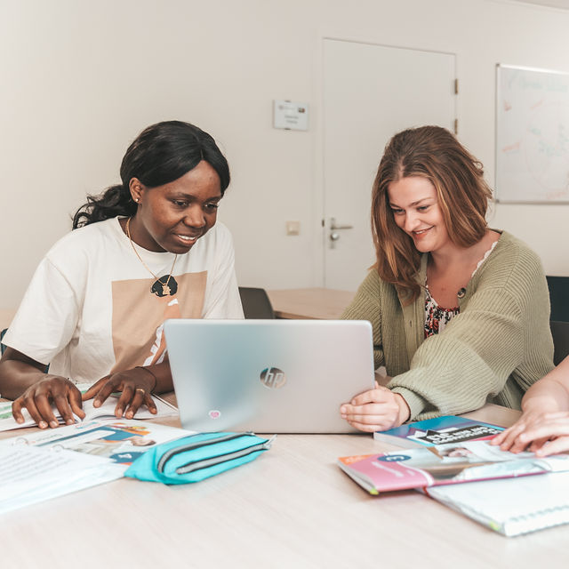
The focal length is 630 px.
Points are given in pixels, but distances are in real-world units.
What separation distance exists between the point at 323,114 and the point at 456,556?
140 inches

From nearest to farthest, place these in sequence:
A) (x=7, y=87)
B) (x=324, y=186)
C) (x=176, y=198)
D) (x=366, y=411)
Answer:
1. (x=366, y=411)
2. (x=176, y=198)
3. (x=7, y=87)
4. (x=324, y=186)

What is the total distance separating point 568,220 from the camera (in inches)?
190

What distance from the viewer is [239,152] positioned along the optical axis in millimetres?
3693

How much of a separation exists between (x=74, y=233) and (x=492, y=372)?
38.2 inches

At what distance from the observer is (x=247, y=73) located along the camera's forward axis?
369cm

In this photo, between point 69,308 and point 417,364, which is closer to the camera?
point 417,364

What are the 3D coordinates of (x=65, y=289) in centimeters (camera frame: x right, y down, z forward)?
(-48, 1, 139)

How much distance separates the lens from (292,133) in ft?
12.6

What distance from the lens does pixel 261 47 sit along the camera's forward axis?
146 inches

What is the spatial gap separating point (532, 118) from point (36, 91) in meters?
3.42

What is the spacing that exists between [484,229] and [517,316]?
277mm

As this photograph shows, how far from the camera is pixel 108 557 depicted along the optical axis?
63 centimetres

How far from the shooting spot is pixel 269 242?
382 cm

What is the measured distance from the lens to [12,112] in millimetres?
3166

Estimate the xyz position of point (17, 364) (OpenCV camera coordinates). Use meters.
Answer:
(-0.56, 0.17, 1.33)

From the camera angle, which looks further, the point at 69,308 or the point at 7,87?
the point at 7,87

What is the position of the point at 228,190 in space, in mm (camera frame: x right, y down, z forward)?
(-316, -534, 3600)

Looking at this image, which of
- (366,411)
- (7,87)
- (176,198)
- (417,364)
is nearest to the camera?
(366,411)

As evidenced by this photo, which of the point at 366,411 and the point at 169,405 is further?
the point at 169,405

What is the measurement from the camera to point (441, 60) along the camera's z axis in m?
4.29

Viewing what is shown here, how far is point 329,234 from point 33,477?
3.29 metres

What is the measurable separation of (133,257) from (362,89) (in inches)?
115
